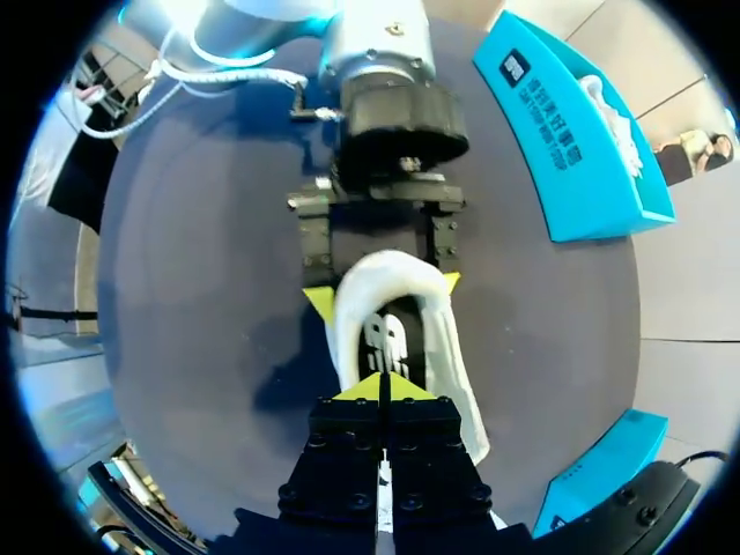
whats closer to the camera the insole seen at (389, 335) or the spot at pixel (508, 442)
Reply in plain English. The insole seen at (389, 335) is the nearer one.
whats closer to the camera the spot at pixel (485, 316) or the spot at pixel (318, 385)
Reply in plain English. The spot at pixel (318, 385) is the nearer one.
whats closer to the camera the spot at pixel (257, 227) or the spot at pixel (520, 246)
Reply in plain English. The spot at pixel (257, 227) is the nearer one.
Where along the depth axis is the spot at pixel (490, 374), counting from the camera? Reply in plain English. Looks like 0.234 m.
